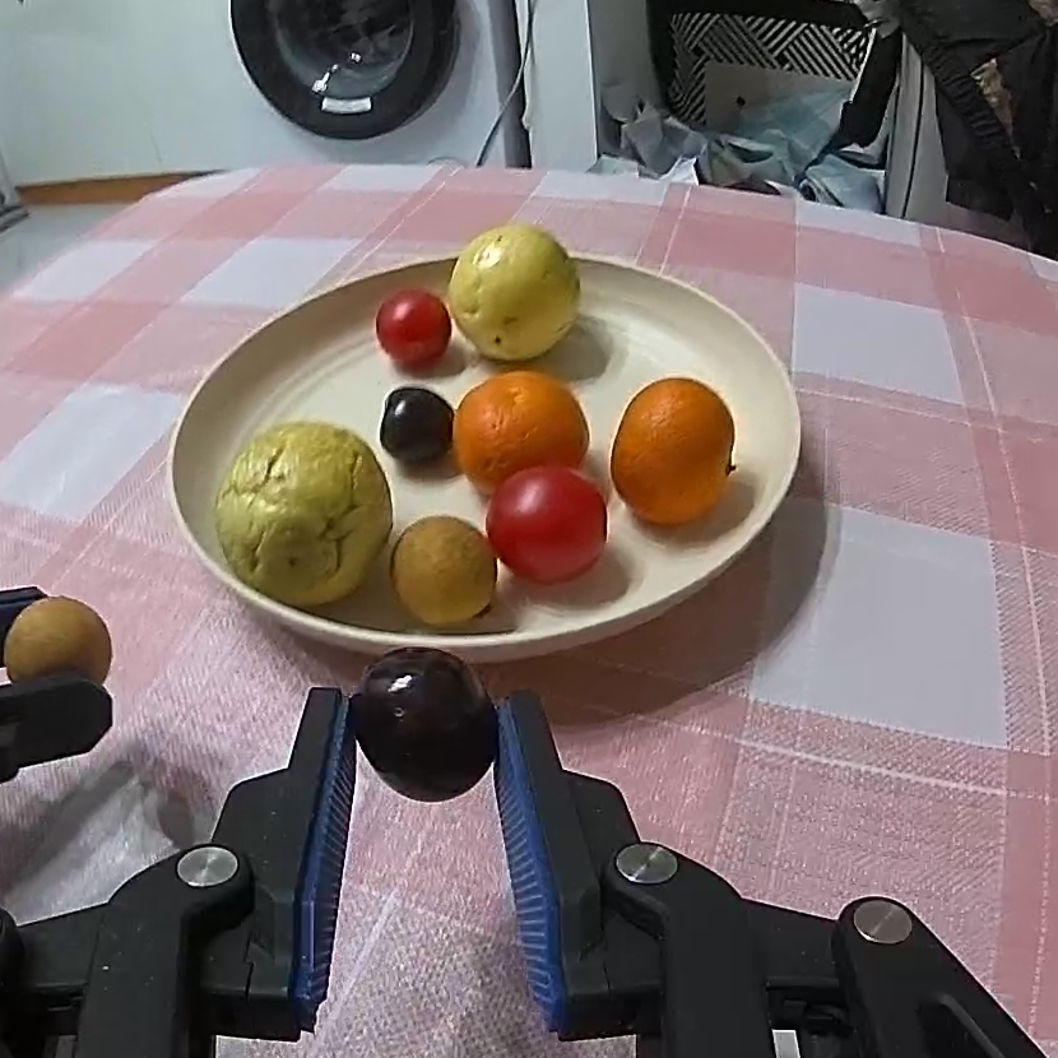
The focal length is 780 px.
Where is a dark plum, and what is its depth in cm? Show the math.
Location: (426, 724)
Opposite edges: (382, 659), (469, 789)
Size in pixels = √((469 - 382)² + (789 - 659)²) = 156 px
Physical size ≈ 2.3 cm
Distance = focal length × physical size / size in pixels = 780 × 2.3 / 156 = 11.5 cm
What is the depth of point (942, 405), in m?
0.240
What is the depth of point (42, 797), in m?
0.182
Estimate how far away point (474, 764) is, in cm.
11.0
